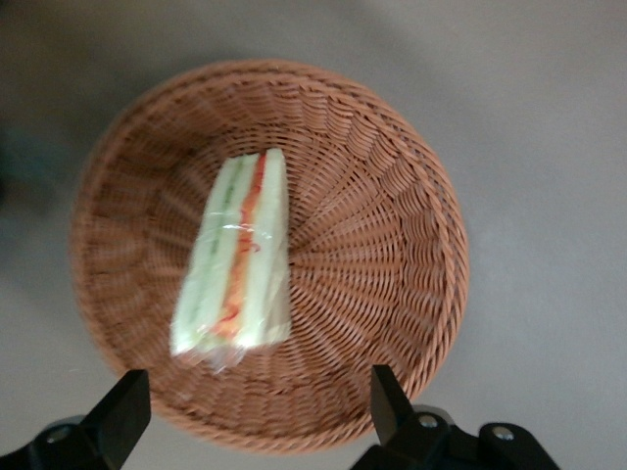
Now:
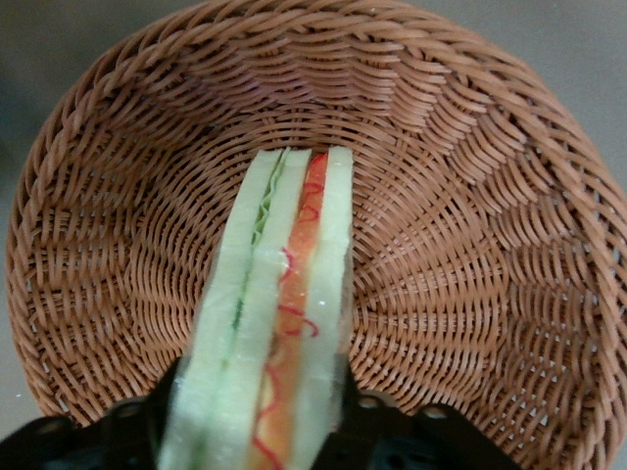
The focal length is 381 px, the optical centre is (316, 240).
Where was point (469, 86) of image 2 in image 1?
[339, 102]
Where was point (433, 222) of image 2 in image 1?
[344, 188]
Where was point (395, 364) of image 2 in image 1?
[336, 286]
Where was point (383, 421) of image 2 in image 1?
on the gripper
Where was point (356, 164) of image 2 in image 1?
[288, 158]
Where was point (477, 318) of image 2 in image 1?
[383, 246]
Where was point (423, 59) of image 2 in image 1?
[311, 91]
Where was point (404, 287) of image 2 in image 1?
[332, 232]
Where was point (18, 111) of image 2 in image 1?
[52, 156]
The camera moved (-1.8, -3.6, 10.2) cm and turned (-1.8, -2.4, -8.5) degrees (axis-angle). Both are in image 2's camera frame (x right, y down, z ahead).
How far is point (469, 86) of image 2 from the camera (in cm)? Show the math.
Match in image 1: (339, 102)
Lens distortion: small
Corrected for the turn = (339, 102) rotated by (1.8, 2.4, 8.5) degrees = (377, 94)
Parallax in x = 377 - 469 = -92 px
Pixels from centre = 377 - 316 = 61 px
Depth = (focal length * move right - pixels from centre * move ahead) / parallax = (381 * (-1.8) - 61 * 10.2) / (-92) = (-685.8 - 622.2) / (-92) = -1308 / (-92) = 14.2 cm
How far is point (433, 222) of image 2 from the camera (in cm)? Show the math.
Match in image 1: (344, 188)
Lens distortion: small
Corrected for the turn = (344, 188) rotated by (1.8, 2.4, 8.5) degrees = (369, 181)
Parallax in x = 369 - 433 = -64 px
Pixels from centre = 369 - 316 = 53 px
Depth = (focal length * move right - pixels from centre * move ahead) / parallax = (381 * (-1.8) - 53 * 10.2) / (-64) = (-685.8 - 540.6) / (-64) = -1226.4 / (-64) = 19.2 cm
